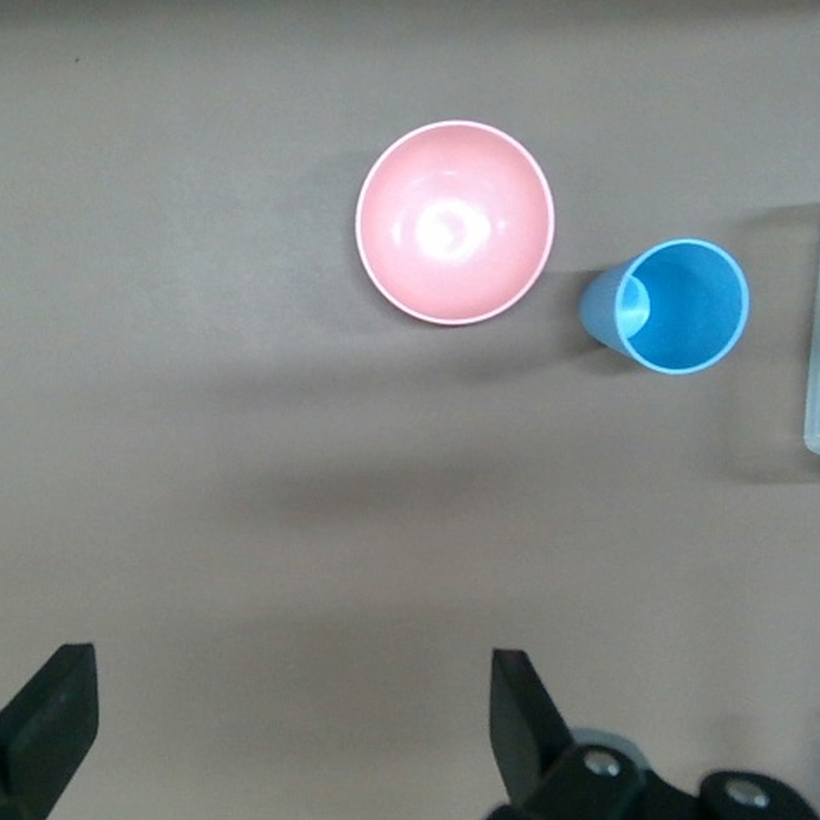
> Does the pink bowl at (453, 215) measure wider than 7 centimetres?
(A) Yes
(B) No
(A) Yes
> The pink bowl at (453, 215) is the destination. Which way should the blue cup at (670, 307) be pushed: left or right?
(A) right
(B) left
(B) left
